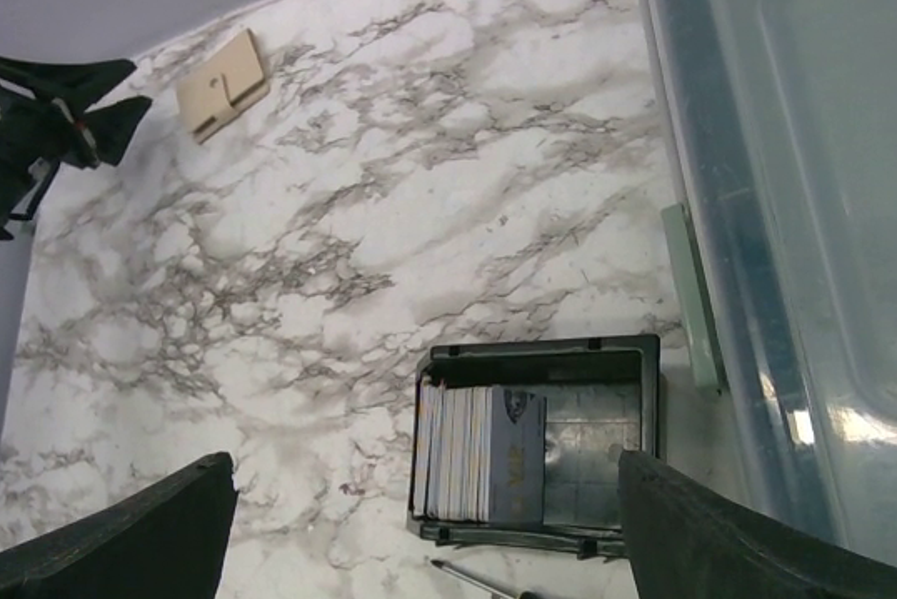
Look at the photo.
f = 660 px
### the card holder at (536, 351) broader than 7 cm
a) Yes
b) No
a) Yes

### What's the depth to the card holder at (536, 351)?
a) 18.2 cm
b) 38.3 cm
b) 38.3 cm

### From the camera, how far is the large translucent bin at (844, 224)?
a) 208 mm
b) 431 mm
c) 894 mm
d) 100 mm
a) 208 mm

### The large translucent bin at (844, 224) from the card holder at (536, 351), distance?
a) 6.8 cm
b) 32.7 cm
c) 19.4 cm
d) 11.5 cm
c) 19.4 cm

